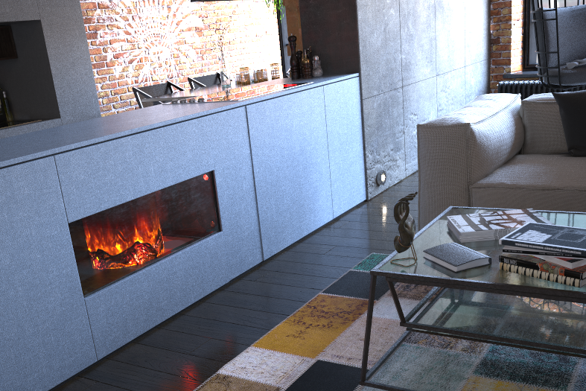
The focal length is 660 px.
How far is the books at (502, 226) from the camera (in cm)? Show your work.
Edges: (448, 230), (548, 221)
Actual size ~ 34.9 cm
Size in pixels = sqrt((548 - 448)**2 + (230 - 221)**2) = 100 px
Distance from the camera = focal length * actual size / size in pixels = 660 * 34.9 / 100 = 230.3 cm
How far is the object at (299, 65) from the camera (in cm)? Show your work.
Edges: (299, 50), (300, 77)
Actual size ~ 18.2 cm
Size in pixels = sqrt((300 - 299)**2 + (77 - 50)**2) = 27 px
Distance from the camera = focal length * actual size / size in pixels = 660 * 18.2 / 27 = 444.9 cm
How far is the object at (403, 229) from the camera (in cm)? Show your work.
Edges: (404, 196), (404, 266)
Actual size ~ 21.7 cm
Size in pixels = 266 - 196 = 70 px
Distance from the camera = focal length * actual size / size in pixels = 660 * 21.7 / 70 = 204.6 cm
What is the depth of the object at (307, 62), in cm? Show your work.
Edges: (305, 50), (307, 78)
Actual size ~ 18.4 cm
Size in pixels = sqrt((307 - 305)**2 + (78 - 50)**2) = 28 px
Distance from the camera = focal length * actual size / size in pixels = 660 * 18.4 / 28 = 433.7 cm
